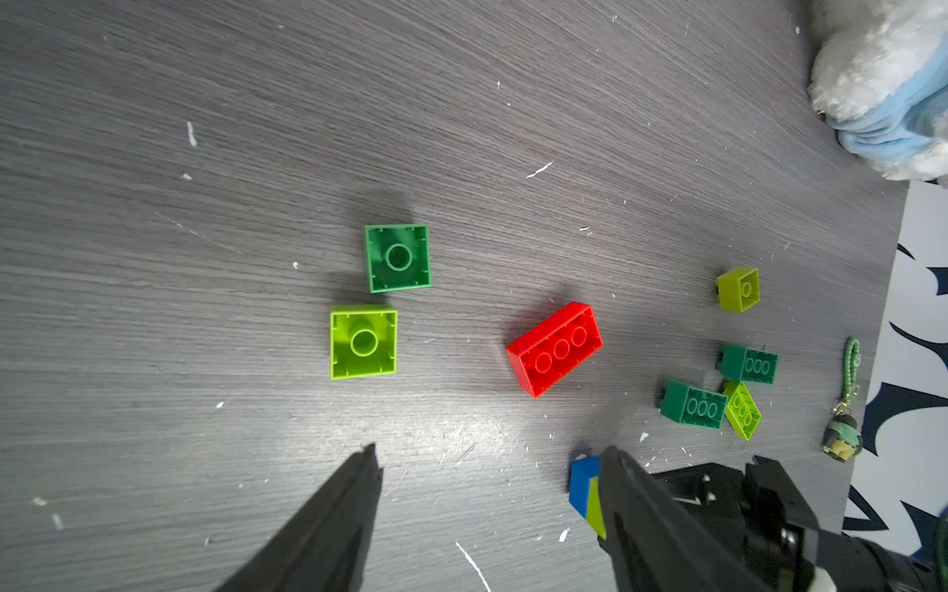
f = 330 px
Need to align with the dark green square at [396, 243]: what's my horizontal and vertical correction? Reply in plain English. Move 5 cm to the left and 3 cm up to align with the dark green square at [396, 243].
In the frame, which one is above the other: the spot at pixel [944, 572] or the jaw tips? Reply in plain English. The jaw tips appear above the spot at pixel [944, 572] in the frame.
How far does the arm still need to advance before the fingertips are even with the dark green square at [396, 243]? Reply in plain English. Approx. 10 cm.
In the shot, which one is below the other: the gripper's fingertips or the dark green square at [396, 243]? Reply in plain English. The gripper's fingertips appear below the dark green square at [396, 243] in the shot.
